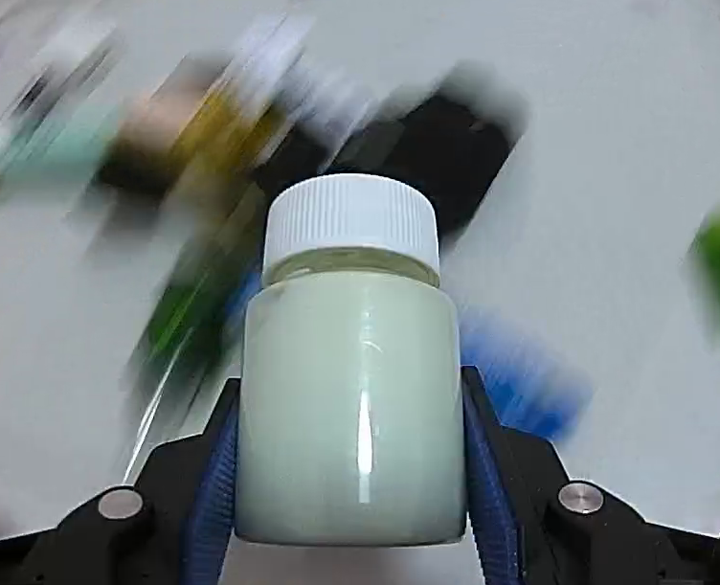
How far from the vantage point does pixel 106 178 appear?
0.839 feet

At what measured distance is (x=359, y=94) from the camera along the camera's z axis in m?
0.299

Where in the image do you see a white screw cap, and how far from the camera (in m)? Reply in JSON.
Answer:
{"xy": [352, 219], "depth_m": 0.103}

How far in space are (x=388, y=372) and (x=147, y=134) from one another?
0.203 metres

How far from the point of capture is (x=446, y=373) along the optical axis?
0.313 feet

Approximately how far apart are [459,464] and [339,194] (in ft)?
0.173

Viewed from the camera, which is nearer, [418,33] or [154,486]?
[154,486]

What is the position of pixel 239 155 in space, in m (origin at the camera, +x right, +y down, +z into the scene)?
(-0.050, -0.057, 0.237)

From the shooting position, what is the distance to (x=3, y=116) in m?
0.345

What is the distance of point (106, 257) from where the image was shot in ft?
0.889

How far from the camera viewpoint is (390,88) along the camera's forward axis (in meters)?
0.298

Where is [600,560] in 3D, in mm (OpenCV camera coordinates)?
(30, 34, 63)

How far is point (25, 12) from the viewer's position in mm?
418

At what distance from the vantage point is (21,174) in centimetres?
29.8

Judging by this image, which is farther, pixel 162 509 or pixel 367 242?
pixel 367 242

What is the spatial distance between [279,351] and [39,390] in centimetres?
20.0

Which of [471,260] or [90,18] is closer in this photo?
[471,260]

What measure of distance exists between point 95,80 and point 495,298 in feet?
0.952
